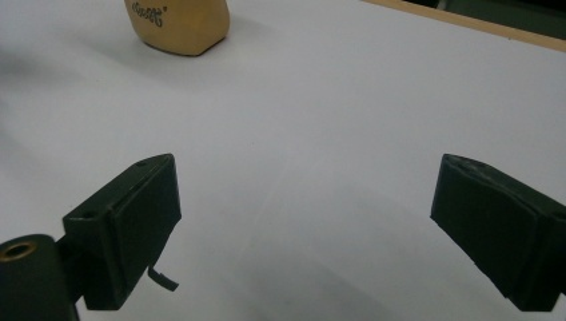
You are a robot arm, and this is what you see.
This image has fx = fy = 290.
Q: I'd like the distance from the camera to the surface at 82,171. A rough figure will do. Answer in a sentence.
A: The surface at 82,171 is at a depth of 16 cm.
Q: I'd like the distance from the camera to the surface at 350,86. A rough figure will do. Answer in a sentence.
A: The surface at 350,86 is at a depth of 22 cm.
Q: I'd like the distance from the camera to the surface at 418,80. A rough figure will do. Answer in a sentence.
A: The surface at 418,80 is at a depth of 23 cm.
Q: I'd like the distance from the camera to the surface at 236,26. A rough figure will do. Answer in a sentence.
A: The surface at 236,26 is at a depth of 29 cm.
Q: I'd like the distance from the camera to the surface at 168,269. A rough figure will do. Answer in a sentence.
A: The surface at 168,269 is at a depth of 13 cm.
